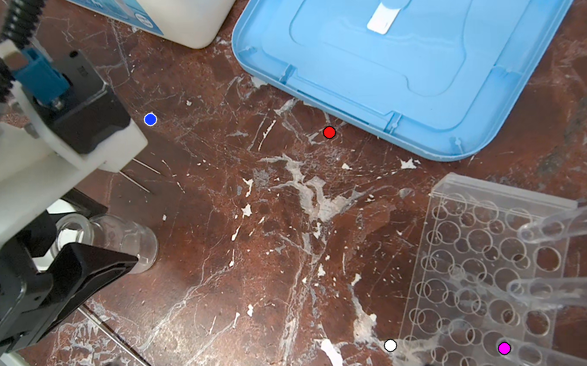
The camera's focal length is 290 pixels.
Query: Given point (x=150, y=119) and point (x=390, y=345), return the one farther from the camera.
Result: point (x=150, y=119)
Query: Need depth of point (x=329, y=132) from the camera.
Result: around 274 mm
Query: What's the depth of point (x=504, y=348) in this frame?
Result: around 210 mm
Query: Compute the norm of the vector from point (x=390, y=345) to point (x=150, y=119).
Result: around 300 mm
